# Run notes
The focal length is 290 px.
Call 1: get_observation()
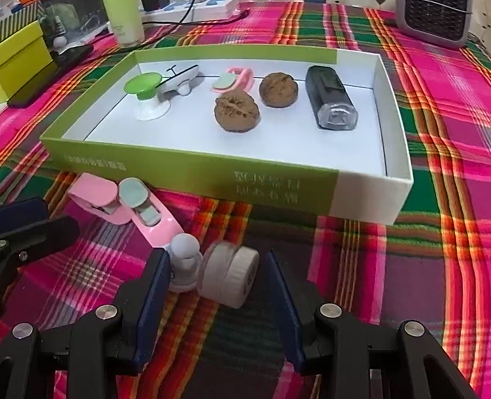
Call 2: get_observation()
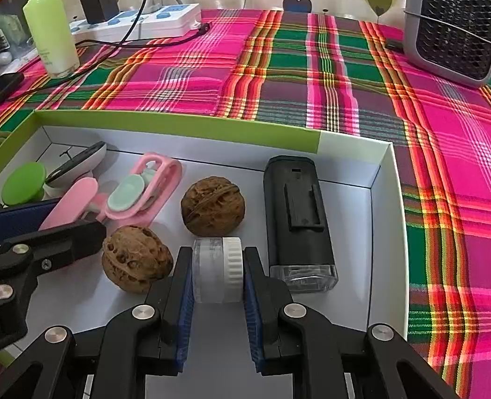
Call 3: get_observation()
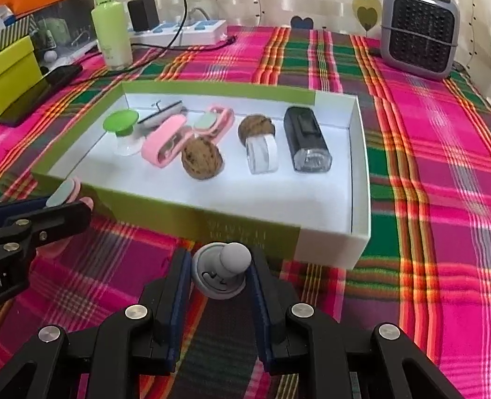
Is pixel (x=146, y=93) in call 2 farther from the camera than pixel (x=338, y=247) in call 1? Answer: Yes
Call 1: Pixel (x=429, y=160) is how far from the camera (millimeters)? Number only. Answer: 169
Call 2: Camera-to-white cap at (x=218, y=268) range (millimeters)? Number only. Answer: 105
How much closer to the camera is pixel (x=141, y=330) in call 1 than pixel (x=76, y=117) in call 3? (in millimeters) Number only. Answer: 228
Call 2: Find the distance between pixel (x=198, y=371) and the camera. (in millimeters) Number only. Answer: 102
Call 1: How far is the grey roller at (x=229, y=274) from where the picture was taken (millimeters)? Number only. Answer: 112
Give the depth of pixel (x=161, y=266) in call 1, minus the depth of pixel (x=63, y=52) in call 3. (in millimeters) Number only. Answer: -394
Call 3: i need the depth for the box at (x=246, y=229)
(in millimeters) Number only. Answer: 154
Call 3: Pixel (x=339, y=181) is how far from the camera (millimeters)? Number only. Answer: 208
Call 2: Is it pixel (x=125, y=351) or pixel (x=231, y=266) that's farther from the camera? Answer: pixel (x=231, y=266)
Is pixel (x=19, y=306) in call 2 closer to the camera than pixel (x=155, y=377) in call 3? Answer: Yes
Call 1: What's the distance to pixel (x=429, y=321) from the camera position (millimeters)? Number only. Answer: 108
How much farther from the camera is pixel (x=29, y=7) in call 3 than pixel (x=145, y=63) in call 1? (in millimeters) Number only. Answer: 119
